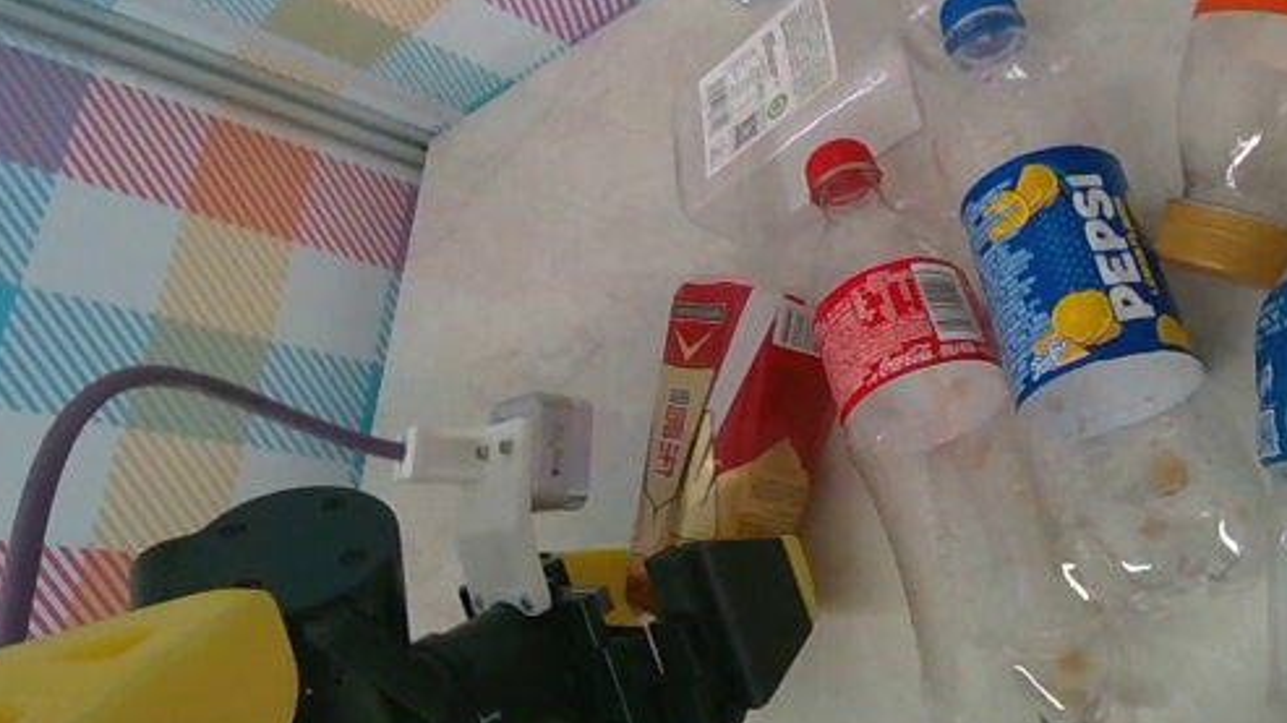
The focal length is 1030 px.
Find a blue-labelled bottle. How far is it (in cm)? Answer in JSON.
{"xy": [1139, 458], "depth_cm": 32.7}
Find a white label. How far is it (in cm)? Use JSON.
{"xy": [784, 63], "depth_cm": 45.8}
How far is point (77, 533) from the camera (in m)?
0.717
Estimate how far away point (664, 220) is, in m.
0.590
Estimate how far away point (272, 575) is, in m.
0.273
